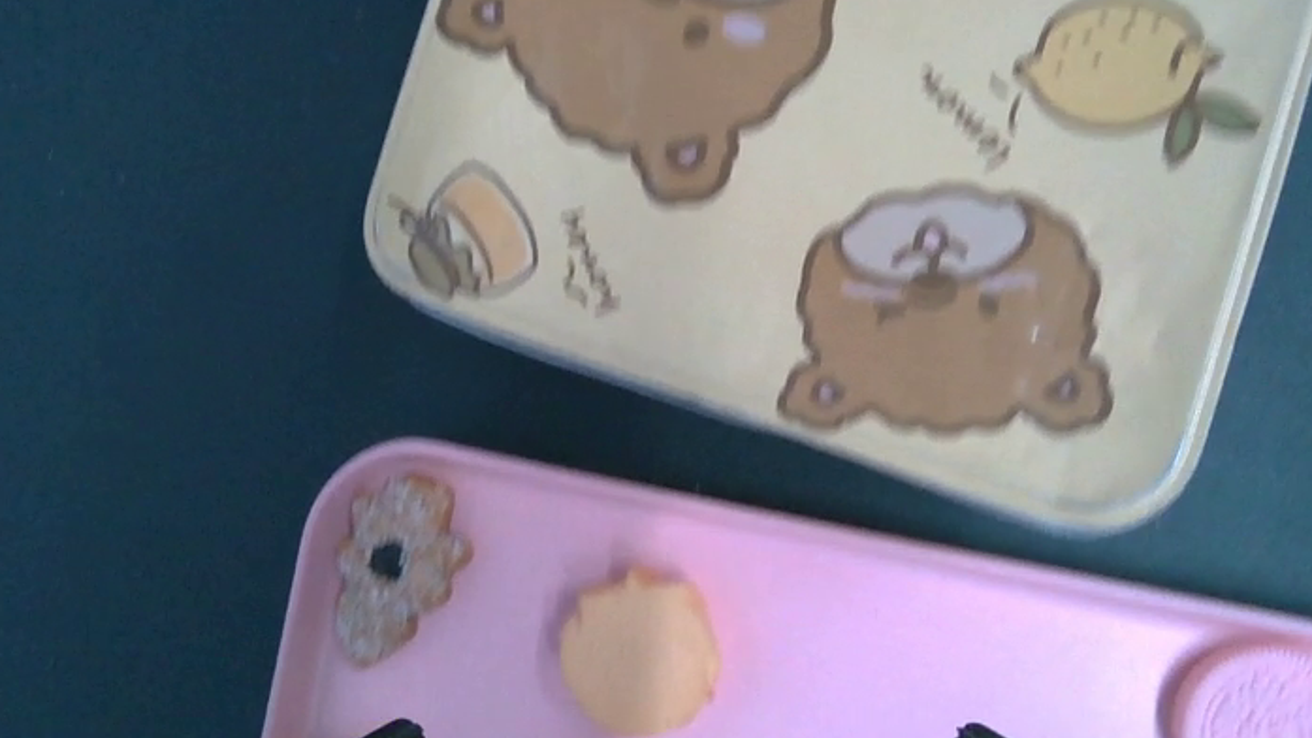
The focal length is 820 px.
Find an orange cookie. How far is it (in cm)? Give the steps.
Location: (639, 650)
Edge pixels: (563, 676), (712, 629)
Size in pixels = √((712 - 563)² + (676 - 629)²) = 156 px
True size ≈ 4.1 cm
Distance from the camera = focal length × true size / size in pixels = 820 × 4.1 / 156 = 21.6 cm
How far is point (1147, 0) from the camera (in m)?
0.16
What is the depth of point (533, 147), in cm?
18.5
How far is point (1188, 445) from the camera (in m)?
0.14
